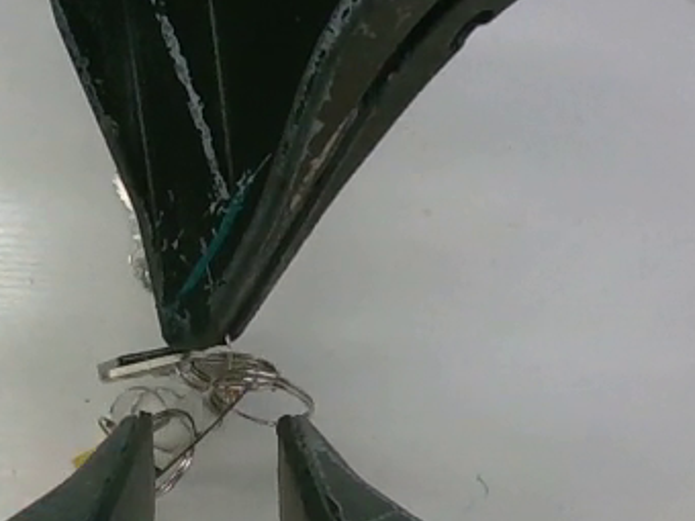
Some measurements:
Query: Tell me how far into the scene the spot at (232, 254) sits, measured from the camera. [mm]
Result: 147 millimetres.
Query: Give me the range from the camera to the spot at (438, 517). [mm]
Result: 342 millimetres.
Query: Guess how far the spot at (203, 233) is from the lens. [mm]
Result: 150 millimetres.
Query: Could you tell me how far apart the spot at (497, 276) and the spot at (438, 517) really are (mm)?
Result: 114 millimetres.
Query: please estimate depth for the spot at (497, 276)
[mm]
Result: 383 millimetres.
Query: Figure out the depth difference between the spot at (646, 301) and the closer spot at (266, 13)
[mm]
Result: 285 millimetres.
